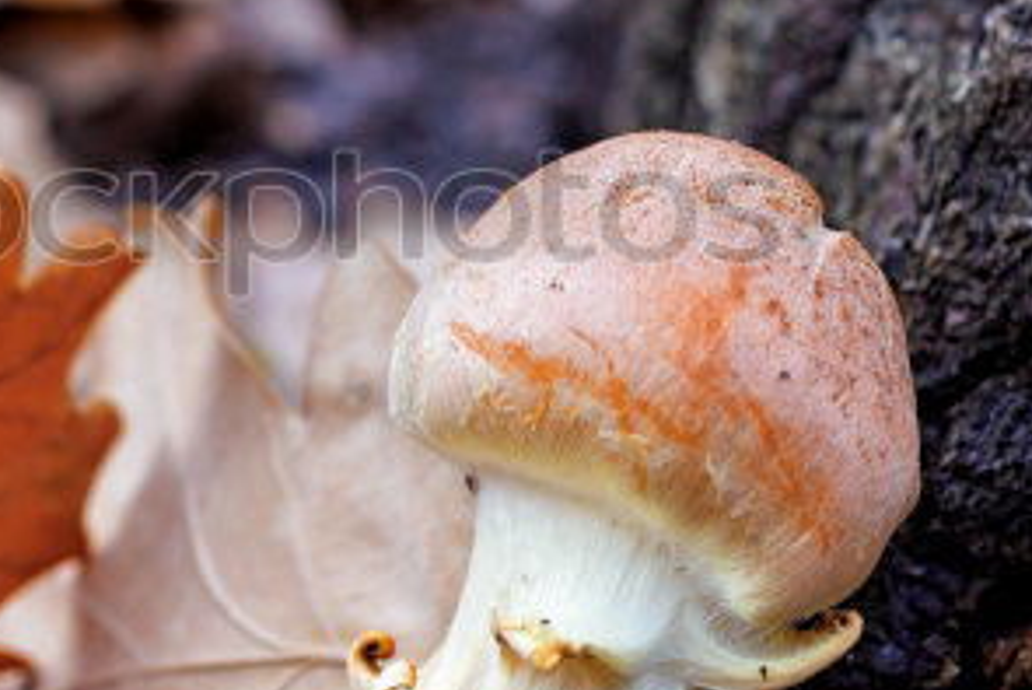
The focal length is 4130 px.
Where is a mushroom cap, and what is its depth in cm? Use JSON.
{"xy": [680, 366], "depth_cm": 26.5}
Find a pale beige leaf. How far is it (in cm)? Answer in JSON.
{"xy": [208, 674], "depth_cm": 32.2}
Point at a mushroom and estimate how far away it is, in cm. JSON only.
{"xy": [617, 600], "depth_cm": 27.5}
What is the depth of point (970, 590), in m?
0.30
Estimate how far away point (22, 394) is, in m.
0.31
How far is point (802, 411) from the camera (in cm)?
26.6
